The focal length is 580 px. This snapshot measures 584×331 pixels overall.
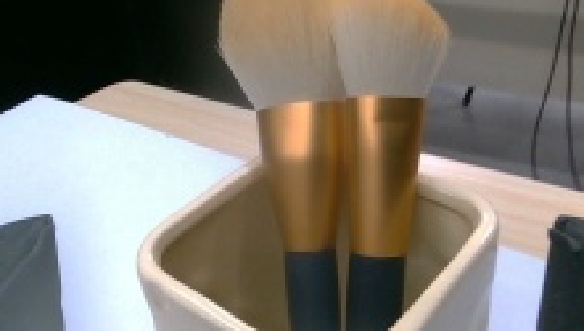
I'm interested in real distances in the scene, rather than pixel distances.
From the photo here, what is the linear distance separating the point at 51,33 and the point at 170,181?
3.559 ft

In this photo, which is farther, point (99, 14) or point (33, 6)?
point (99, 14)

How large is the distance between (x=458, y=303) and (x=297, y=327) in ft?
0.193

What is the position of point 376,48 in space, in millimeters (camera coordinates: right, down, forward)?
(23, -32, 163)

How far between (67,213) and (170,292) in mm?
259

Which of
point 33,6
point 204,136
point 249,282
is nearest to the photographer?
point 249,282

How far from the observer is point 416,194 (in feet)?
0.580

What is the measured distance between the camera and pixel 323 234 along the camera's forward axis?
17.8 centimetres

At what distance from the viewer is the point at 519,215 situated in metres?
0.362

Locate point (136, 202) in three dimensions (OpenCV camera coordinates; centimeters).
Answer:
(-10.5, 2.5, 37.8)

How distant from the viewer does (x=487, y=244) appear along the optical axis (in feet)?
0.495

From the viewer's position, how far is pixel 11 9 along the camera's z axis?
1.225 metres

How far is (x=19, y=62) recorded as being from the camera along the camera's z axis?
1.269m

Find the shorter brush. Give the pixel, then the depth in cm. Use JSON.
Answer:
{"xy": [387, 99], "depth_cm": 16.4}

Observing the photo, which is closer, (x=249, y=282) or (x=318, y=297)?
(x=318, y=297)

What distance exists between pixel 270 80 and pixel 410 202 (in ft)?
0.180

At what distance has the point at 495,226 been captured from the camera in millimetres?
155

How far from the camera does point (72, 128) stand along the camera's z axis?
488mm

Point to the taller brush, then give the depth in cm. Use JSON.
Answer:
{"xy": [284, 88], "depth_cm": 17.5}
